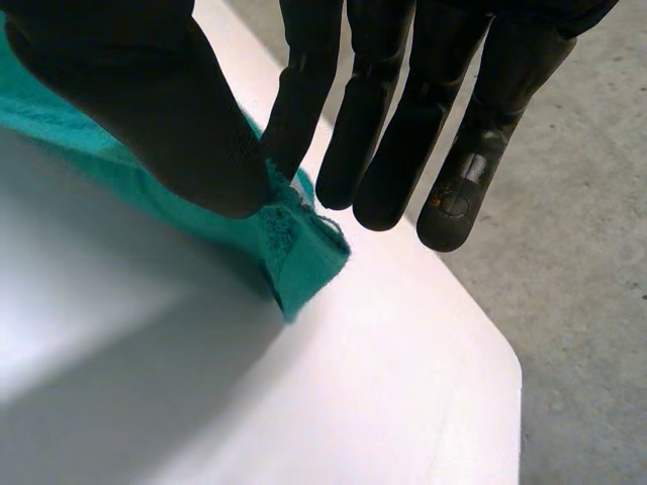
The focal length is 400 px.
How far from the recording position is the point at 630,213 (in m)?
0.566

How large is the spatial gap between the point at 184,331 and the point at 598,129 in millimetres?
602

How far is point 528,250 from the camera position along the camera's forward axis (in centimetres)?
64.3

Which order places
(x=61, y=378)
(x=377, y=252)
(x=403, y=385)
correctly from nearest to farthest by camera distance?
(x=61, y=378) < (x=403, y=385) < (x=377, y=252)

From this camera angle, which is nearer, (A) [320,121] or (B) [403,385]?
(B) [403,385]

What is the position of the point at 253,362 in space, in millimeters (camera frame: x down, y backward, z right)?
(93, -301, -50)

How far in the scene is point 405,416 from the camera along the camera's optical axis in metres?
0.384

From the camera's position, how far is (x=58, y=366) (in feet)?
0.707

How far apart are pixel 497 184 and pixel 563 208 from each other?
101 mm

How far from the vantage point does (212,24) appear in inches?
25.90

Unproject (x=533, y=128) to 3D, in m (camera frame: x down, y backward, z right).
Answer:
(-0.165, -0.590, 0.318)

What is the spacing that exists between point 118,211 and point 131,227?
16 millimetres

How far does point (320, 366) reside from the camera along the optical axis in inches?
13.58

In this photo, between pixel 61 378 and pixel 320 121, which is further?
pixel 320 121

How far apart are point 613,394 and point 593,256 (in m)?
0.241

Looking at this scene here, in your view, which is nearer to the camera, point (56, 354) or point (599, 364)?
point (56, 354)

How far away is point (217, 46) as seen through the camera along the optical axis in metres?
0.624

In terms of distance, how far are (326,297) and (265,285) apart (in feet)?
0.259

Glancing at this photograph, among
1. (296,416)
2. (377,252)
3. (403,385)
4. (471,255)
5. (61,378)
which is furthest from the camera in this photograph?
(471,255)

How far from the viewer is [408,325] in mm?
490

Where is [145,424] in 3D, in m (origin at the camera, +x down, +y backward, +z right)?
(0.106, -0.226, -0.100)

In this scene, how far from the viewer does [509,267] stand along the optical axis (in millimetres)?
663

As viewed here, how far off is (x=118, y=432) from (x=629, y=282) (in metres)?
0.687
